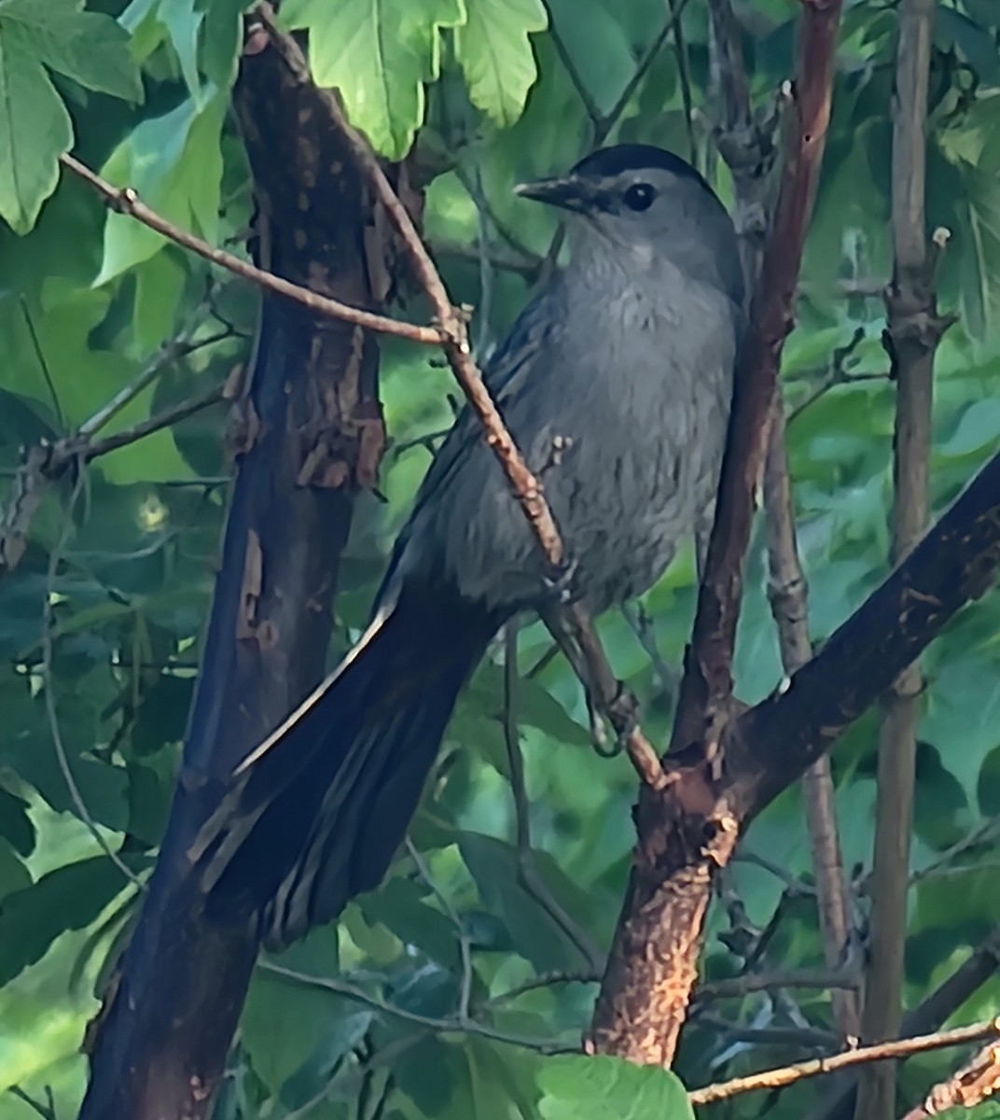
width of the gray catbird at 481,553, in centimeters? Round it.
6
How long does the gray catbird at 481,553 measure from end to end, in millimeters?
233
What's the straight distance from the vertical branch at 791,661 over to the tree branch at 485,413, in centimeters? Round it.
15
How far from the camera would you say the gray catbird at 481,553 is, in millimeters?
812
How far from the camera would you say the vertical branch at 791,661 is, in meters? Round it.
0.71
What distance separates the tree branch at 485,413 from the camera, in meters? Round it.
0.59
